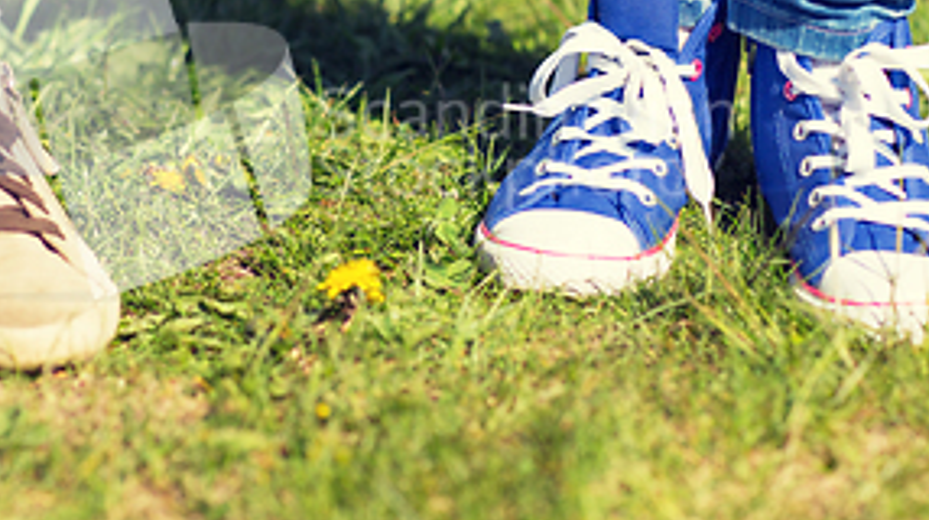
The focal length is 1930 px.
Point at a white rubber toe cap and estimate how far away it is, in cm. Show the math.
Position in the image: (570, 251)
Edge pixels: (479, 245), (670, 261)
Size in pixels = √((670 − 479)² + (261 − 245)²) = 192 px
Actual size ≈ 8.8 cm
Distance from the camera = focal length × actual size ÷ size in pixels = 1930 × 8.8 ÷ 192 = 88.5 cm
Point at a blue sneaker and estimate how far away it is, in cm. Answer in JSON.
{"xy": [615, 144], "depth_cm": 91.4}
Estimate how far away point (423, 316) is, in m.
0.875
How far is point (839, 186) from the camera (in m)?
0.880
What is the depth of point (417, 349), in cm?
85.2
